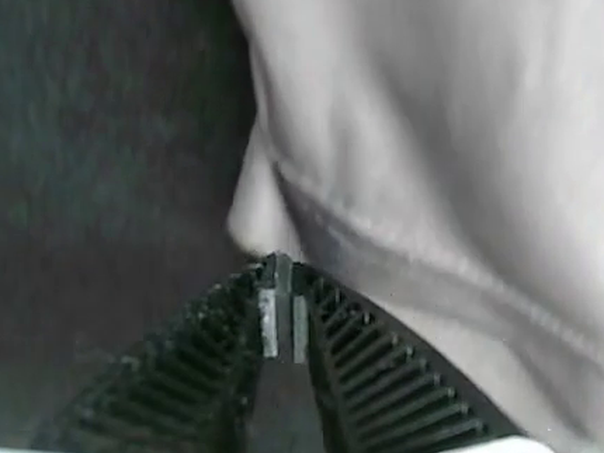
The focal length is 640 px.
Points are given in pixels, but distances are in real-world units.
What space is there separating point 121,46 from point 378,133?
2.08 inches

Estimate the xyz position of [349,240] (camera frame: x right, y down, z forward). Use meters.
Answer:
(0.010, 0.003, 0.131)

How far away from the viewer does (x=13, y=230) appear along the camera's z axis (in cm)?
14.2

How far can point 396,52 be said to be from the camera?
0.119 metres

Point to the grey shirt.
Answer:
(506, 128)

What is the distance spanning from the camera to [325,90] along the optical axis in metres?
0.121

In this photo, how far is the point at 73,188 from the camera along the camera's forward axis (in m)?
0.136

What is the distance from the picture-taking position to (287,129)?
12.3 centimetres

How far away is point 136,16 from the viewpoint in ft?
0.392

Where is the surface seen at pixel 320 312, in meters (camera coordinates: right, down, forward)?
(0.003, 0.015, 0.113)

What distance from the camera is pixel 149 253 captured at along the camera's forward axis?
0.464 feet

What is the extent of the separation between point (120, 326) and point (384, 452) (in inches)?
3.29

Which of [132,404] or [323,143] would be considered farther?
[323,143]

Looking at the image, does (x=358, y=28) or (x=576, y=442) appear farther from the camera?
(x=576, y=442)

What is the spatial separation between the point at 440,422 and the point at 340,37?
0.070 meters

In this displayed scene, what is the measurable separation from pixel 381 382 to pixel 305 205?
4.4cm

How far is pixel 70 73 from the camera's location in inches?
4.93

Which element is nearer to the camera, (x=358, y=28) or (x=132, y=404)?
(x=132, y=404)
